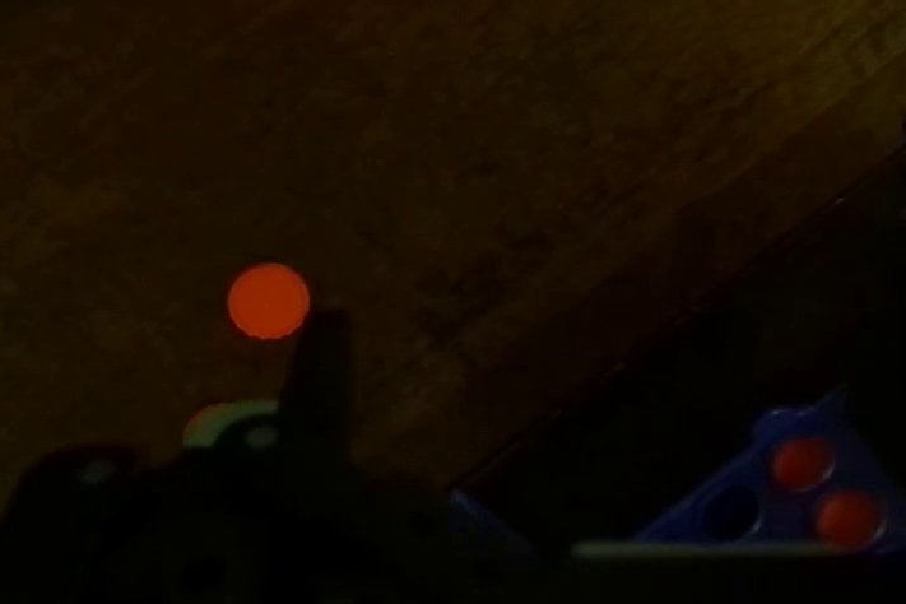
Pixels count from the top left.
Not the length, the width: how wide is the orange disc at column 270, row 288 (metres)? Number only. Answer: 0.032
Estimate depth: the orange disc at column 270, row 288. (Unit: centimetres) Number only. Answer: 37.0
